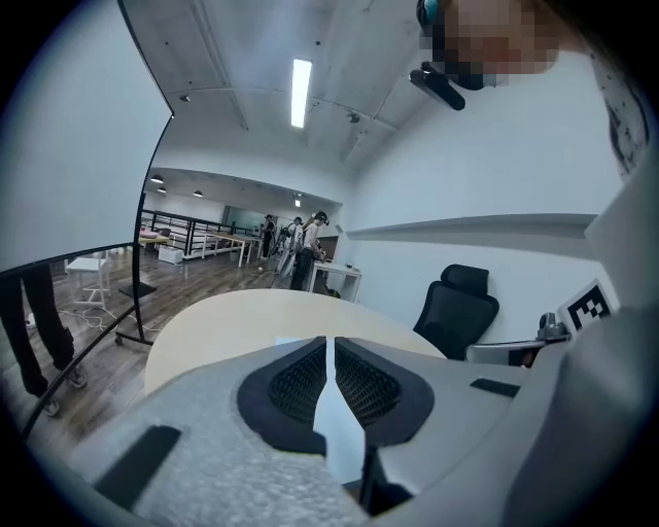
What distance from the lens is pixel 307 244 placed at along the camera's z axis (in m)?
2.411

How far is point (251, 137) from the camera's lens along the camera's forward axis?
2872mm

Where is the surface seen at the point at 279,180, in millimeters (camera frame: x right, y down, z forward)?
(-1053, -1791, 3161)

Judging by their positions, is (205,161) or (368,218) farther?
(205,161)

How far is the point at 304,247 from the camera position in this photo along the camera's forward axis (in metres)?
2.418

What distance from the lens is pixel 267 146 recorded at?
2.987 m

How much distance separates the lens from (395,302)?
1.601 metres

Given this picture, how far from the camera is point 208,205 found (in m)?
4.128

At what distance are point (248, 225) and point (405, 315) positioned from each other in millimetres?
5025

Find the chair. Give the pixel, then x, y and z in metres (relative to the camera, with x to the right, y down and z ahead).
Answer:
(459, 304), at (0.834, 0.269, 0.798)

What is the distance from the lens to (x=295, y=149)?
3112 millimetres

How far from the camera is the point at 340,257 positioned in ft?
11.602

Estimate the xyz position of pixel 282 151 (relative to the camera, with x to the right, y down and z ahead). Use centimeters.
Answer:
(-101.4, -250.2, 307.1)

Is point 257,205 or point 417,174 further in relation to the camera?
point 257,205

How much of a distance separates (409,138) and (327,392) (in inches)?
96.91

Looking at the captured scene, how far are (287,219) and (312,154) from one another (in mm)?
2239

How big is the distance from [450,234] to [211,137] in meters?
4.936

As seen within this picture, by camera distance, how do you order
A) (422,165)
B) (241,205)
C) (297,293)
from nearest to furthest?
(297,293) < (422,165) < (241,205)
